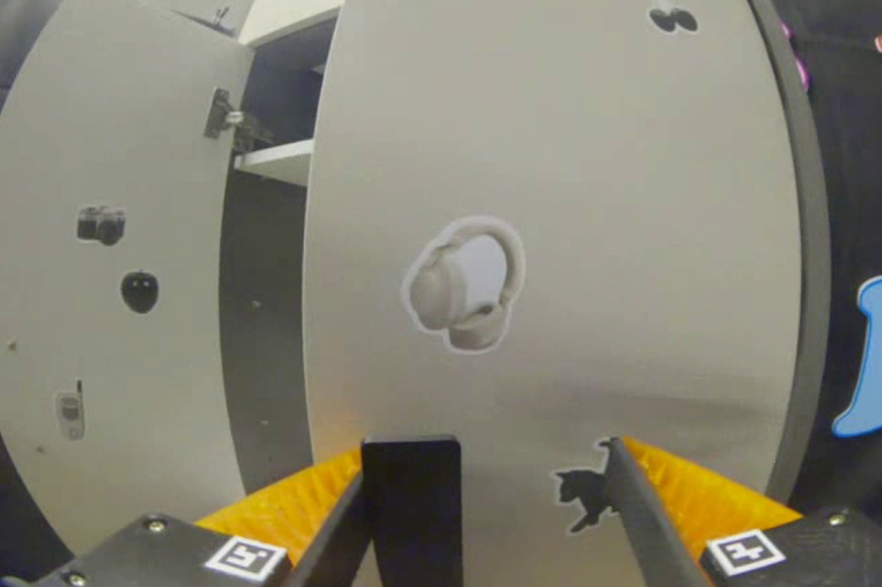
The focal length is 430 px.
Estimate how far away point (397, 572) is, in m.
0.119
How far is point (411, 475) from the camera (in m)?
0.125
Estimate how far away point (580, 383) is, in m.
0.147
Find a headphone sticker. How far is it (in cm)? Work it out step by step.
Pixel: (468, 320)
Edge pixels: (421, 249), (512, 309)
Size in the image = sqrt((512 - 421)^2 + (309 - 249)^2) = 109 px
Physical size: about 3.8 cm
Distance = focal length * physical size / size in the image = 430 * 3.8 / 109 = 15.0 cm
